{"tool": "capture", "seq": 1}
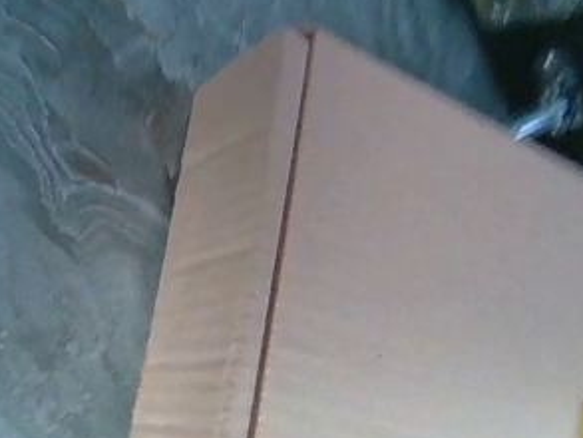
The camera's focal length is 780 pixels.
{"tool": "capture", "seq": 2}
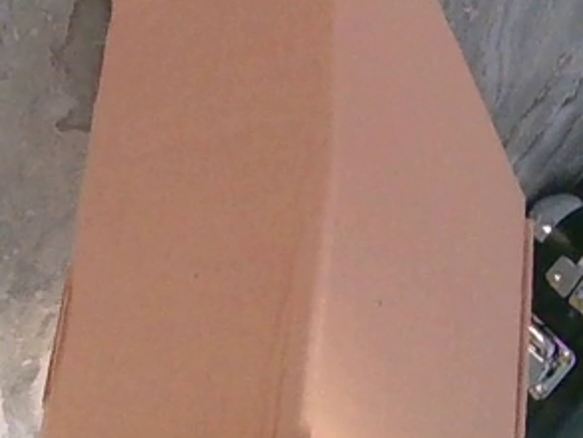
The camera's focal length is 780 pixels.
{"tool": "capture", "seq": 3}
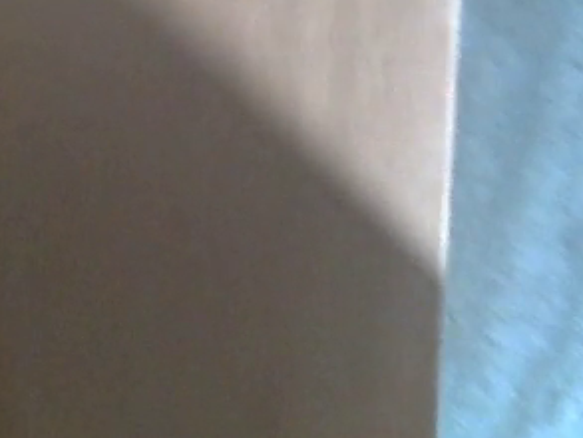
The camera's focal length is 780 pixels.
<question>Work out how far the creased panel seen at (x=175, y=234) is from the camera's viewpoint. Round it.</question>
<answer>6 cm</answer>
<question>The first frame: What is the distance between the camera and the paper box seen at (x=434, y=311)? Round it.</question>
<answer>17 cm</answer>
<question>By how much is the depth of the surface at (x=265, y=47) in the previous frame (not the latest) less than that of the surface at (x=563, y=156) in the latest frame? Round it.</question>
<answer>8 cm</answer>
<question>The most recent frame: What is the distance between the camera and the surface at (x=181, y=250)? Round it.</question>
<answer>6 cm</answer>
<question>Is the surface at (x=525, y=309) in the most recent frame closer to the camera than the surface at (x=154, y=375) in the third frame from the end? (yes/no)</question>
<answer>No</answer>
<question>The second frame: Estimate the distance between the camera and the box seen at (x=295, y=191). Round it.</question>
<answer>9 cm</answer>
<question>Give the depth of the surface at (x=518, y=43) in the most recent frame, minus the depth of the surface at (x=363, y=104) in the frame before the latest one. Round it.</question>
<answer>7 cm</answer>
